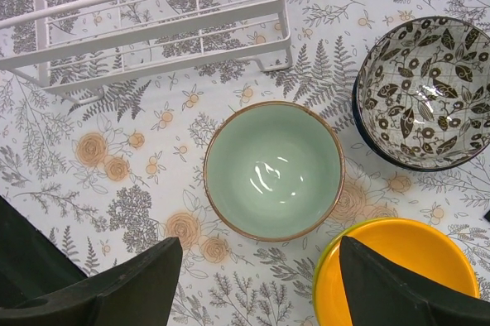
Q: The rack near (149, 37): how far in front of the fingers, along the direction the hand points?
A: Around 19.0 cm to go.
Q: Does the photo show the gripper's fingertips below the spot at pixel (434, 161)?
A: Yes.
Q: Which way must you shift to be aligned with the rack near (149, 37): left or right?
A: Pretty sure it's left.
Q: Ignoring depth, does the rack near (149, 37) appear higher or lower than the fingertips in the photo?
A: The rack near (149, 37) is higher in the photo.
